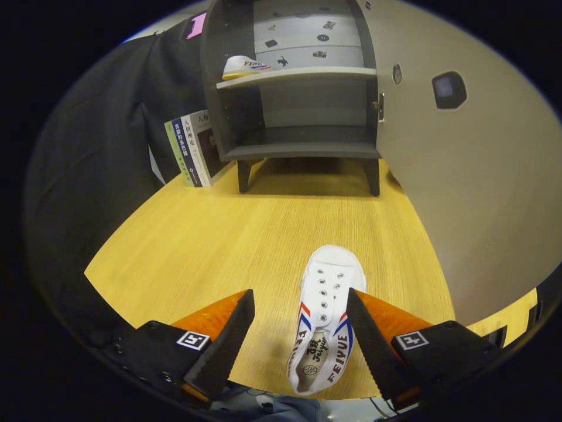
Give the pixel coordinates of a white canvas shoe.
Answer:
(324,316)

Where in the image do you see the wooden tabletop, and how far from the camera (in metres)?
(218, 234), 0.353 metres

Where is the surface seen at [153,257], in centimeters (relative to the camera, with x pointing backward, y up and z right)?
(-32.3, -10.3, -26.9)

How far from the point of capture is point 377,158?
1.093 ft

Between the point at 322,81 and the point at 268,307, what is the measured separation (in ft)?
2.103

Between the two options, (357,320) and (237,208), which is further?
(237,208)

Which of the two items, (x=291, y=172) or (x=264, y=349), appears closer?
(x=264, y=349)

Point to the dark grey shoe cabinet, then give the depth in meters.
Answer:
(300, 147), 0.361 meters

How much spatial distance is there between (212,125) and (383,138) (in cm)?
31.6

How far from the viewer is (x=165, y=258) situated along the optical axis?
1.038 feet

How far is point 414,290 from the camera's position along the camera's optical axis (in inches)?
7.59

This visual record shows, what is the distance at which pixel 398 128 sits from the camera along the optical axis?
195 millimetres

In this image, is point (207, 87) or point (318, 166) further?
point (318, 166)

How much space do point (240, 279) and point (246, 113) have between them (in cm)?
44.9

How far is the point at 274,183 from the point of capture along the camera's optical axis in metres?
0.466

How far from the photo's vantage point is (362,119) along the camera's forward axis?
1.595 ft

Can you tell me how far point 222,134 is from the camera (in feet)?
1.174

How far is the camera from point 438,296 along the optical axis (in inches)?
6.70

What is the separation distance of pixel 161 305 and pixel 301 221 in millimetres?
303

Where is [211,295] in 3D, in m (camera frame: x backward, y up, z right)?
(-0.249, -0.141, -0.109)
